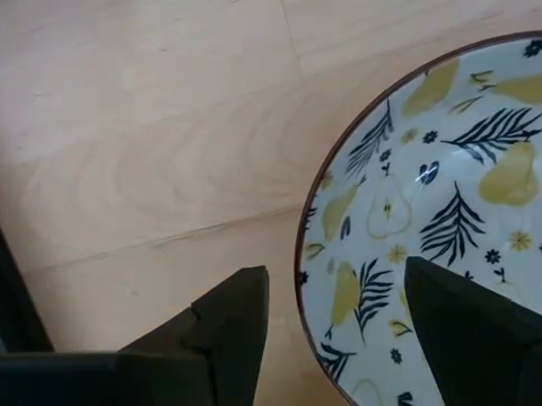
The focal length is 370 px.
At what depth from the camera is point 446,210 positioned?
5.25 inches

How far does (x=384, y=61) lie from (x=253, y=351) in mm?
111

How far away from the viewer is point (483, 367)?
6.5 centimetres

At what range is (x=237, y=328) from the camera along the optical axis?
73mm

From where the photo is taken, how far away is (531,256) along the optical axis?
130 mm

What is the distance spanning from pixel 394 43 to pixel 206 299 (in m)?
0.11

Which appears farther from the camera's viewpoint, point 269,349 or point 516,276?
point 269,349

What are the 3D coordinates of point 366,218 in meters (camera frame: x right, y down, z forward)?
(0.034, 0.005, 0.126)

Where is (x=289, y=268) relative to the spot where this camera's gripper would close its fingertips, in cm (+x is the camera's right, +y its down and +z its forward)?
(-1.1, 0.8, 4.9)

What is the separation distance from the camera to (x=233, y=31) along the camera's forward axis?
140mm

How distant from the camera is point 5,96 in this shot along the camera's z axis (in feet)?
0.52

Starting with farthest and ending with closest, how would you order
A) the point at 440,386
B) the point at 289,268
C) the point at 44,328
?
the point at 44,328, the point at 289,268, the point at 440,386

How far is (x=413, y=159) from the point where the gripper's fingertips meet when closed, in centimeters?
5.0

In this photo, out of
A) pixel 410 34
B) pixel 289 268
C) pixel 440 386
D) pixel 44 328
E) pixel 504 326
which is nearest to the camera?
pixel 504 326

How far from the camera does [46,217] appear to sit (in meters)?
0.17

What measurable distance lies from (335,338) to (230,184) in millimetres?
75

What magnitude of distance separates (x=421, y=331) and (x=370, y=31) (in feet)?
0.35

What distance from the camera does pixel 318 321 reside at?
0.11 meters

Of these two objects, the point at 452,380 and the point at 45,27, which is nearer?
the point at 452,380

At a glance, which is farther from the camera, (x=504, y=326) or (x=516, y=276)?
(x=516, y=276)

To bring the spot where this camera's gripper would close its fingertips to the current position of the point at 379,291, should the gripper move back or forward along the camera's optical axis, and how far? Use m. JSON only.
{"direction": "forward", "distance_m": 0.021}

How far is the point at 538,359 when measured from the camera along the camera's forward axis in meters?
0.05

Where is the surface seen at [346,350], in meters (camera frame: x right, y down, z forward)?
(0.024, 0.046, 0.112)

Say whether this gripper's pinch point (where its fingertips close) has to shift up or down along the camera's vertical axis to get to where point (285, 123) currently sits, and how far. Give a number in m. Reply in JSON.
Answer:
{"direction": "up", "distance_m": 0.052}

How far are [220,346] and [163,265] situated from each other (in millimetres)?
109

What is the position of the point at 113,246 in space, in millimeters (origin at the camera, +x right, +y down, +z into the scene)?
(-69, 19, 167)

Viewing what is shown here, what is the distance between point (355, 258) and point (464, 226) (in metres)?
0.05
